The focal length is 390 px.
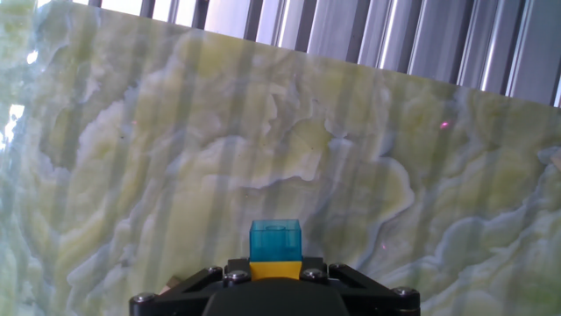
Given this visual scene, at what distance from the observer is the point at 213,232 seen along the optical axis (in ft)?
1.010

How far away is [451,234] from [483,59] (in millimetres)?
136

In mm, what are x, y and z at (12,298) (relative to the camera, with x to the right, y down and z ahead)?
(-212, 112, 310)

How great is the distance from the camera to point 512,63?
11.96 inches

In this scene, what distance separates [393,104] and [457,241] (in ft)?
0.383

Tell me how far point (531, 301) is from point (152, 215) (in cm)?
30.3

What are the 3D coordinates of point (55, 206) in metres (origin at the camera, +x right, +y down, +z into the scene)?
(-0.175, 0.040, 0.307)

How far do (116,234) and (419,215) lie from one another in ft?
0.771

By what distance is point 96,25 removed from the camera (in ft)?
0.986

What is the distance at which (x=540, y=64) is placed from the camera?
0.303 metres

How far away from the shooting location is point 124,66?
0.302 metres

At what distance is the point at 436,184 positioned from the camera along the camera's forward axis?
30.6 cm

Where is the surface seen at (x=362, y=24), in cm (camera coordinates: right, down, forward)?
(6.0, -9.9, 30.3)

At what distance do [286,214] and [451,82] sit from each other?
0.534 ft

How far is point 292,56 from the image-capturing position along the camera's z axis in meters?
0.302

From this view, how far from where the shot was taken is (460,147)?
0.999ft

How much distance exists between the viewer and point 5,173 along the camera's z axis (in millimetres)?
306

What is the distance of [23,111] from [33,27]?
6.4cm
